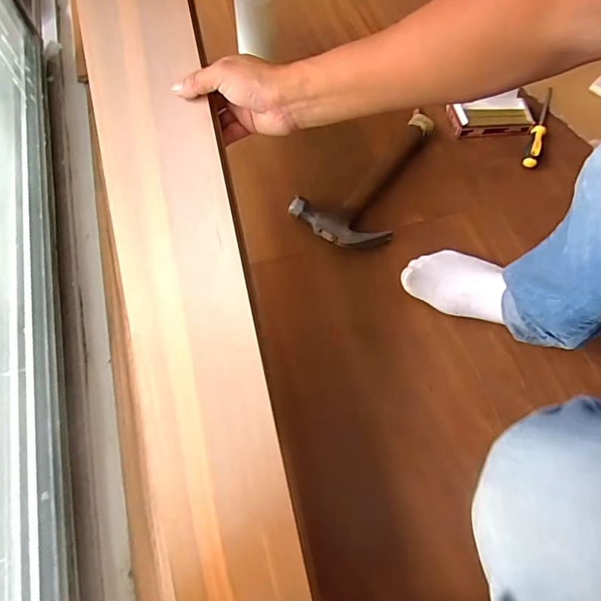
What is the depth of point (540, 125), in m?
0.79
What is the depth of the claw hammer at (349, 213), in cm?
72.8
